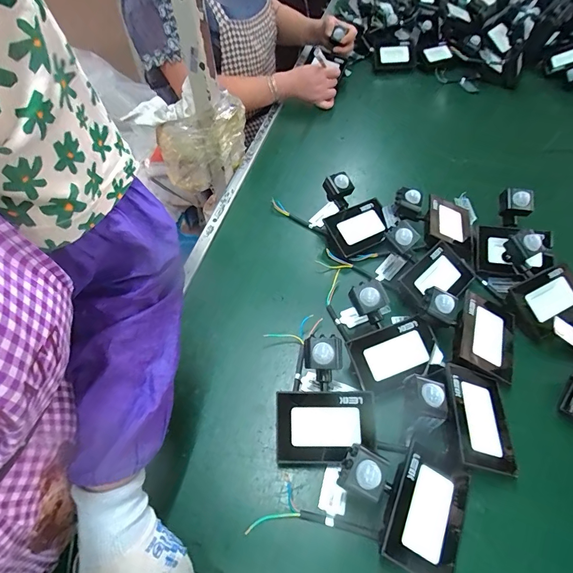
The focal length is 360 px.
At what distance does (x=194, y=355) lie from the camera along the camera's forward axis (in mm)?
481

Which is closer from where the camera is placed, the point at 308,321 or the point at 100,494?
the point at 100,494

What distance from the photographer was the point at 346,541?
14.14 inches

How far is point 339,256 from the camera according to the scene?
1.866 ft

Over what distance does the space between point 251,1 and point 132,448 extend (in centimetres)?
89.8

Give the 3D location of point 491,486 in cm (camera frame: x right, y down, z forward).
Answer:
(21.7, 21.2, 38.3)

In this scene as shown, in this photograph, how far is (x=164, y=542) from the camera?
11.83 inches

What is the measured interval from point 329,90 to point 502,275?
1.877ft

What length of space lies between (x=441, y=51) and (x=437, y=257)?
0.701 meters

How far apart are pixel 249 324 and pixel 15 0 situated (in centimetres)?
40.7

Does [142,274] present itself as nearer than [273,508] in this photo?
Yes

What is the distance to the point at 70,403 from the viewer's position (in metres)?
0.294

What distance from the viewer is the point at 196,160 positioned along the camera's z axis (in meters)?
0.631

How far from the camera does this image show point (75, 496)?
280 mm

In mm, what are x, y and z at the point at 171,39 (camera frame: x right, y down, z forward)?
(-226, -486, 713)

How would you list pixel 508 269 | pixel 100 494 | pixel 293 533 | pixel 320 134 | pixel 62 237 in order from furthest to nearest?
pixel 320 134
pixel 508 269
pixel 293 533
pixel 100 494
pixel 62 237

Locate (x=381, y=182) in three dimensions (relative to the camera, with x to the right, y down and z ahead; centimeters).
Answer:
(17.9, -19.6, 68.4)

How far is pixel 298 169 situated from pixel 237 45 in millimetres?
329

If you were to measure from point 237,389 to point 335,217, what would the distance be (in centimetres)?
30.3

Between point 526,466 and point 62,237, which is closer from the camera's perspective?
point 62,237

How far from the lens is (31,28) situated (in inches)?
6.51

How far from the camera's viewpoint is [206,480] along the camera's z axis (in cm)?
39.6

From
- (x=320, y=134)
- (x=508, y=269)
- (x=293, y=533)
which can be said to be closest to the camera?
(x=293, y=533)
